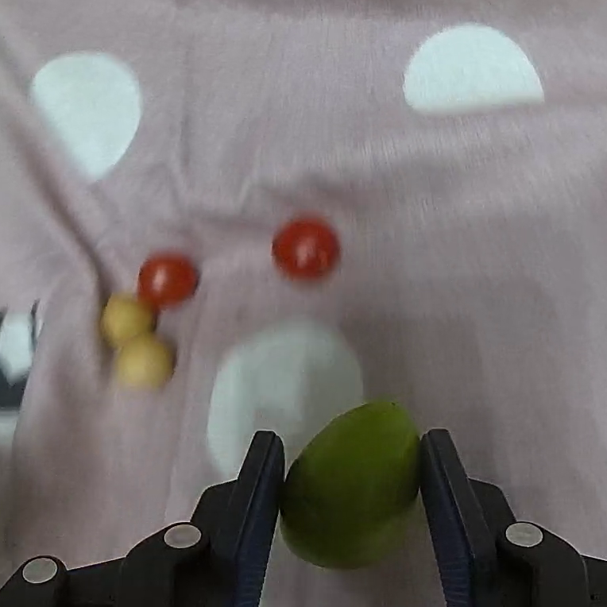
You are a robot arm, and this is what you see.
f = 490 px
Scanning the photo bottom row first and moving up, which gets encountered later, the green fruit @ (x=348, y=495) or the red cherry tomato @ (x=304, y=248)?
the red cherry tomato
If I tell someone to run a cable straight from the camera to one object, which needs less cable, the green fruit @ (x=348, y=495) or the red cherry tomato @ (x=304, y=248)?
the green fruit
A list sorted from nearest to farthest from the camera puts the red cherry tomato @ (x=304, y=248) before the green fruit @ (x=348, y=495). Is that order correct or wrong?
wrong
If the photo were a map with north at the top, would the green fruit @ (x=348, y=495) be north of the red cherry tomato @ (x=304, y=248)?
no
